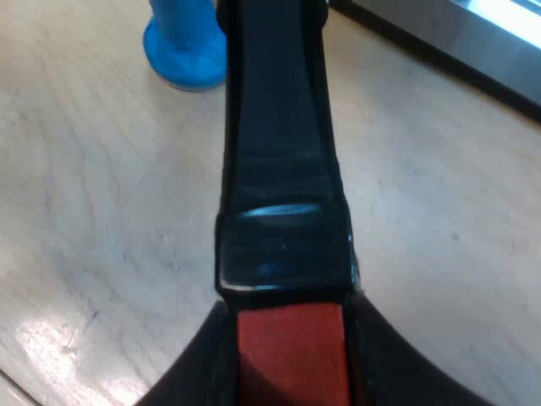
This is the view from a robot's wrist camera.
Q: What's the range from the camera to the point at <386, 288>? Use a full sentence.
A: The point at <386, 288> has a depth from the camera of 9.7in.
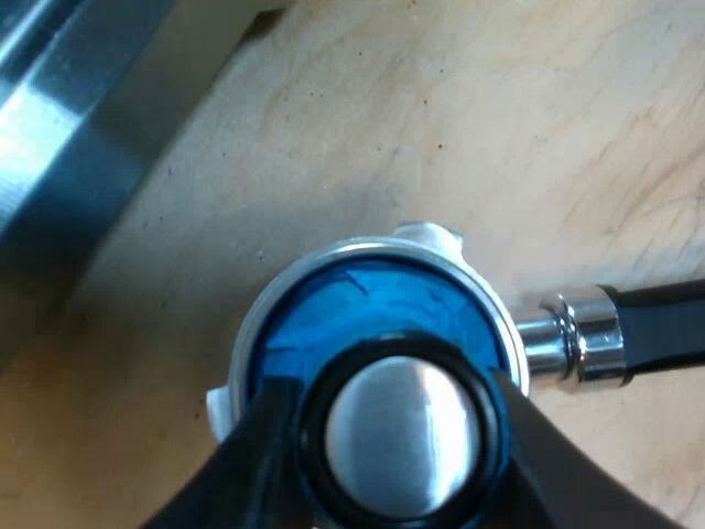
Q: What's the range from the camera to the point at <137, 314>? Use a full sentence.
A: The point at <137, 314> has a depth from the camera of 5.8in.
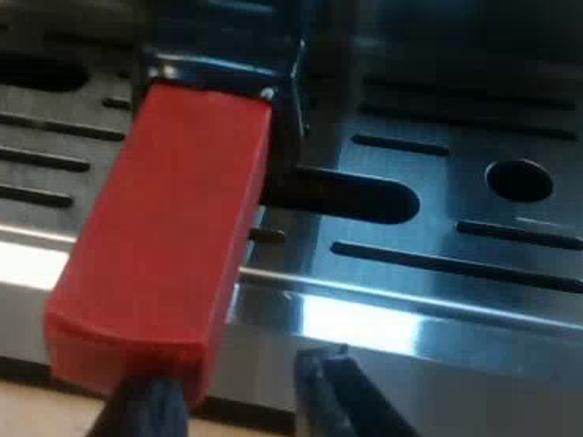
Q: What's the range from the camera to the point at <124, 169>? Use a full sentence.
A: The point at <124, 169> has a depth from the camera of 5.3in.
